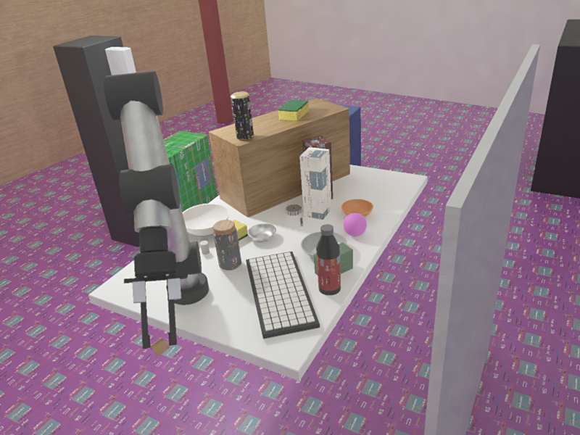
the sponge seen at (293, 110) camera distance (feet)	5.2
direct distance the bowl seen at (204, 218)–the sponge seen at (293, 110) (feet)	1.4
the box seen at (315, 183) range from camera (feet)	4.8
